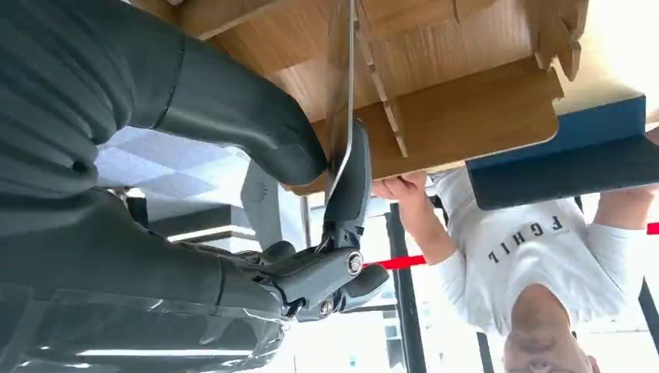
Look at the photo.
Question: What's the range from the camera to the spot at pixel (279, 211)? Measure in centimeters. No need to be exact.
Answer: 135

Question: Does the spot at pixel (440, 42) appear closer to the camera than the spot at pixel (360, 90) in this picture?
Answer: Yes.

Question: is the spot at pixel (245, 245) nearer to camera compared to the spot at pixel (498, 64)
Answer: No.

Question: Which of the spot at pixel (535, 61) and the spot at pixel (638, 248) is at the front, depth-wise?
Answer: spot at pixel (535, 61)

